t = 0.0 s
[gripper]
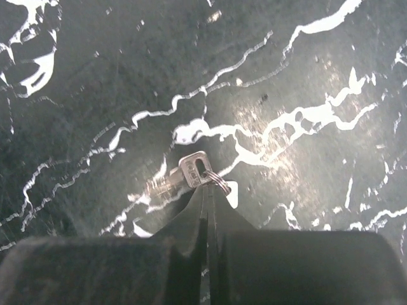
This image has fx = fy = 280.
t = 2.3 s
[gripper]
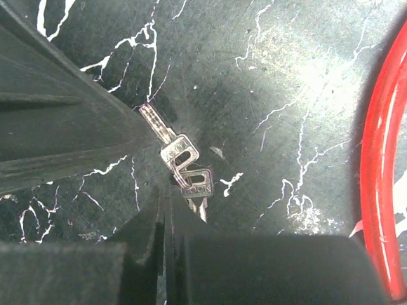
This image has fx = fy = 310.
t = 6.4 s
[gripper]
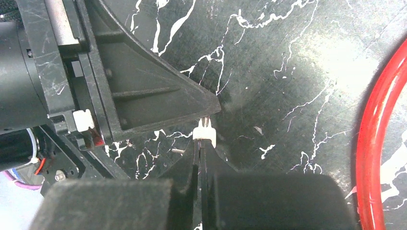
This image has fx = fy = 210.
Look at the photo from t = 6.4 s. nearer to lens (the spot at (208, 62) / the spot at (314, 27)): the spot at (314, 27)
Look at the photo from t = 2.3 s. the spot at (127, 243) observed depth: 0.076 m
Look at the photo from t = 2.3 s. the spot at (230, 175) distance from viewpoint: 0.165 m
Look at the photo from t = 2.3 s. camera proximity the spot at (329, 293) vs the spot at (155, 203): the spot at (329, 293)
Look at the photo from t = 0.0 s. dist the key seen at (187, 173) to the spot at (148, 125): 0.035 m
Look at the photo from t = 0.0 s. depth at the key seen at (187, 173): 0.156 m
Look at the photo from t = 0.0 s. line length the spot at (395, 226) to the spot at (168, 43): 0.167 m
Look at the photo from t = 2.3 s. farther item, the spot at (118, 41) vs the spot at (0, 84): the spot at (118, 41)
